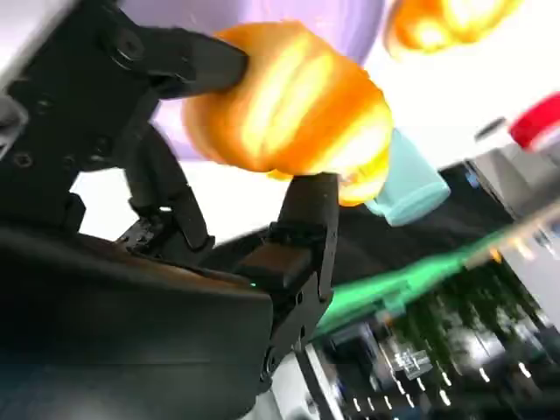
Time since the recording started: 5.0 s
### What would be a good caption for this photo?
A black robot gripper grasps a golden, bread-like item over a bright white surface.

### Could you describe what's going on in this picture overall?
A black robotic gripper is holding a shiny, golden-orange item that looks like a bread roll above a bright white surface. Nearby are a pale purple round item, a light teal cup-like object, another golden item and something red. The background is blurry, with a green strip, dark areas and small bright lights.

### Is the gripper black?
Yes, it's black.

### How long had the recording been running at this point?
The recording had been running for 5.0 s.

### Guess how far the plate at 350,22 is from the lens. Use m. Answer in JSON.
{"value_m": 0.242}

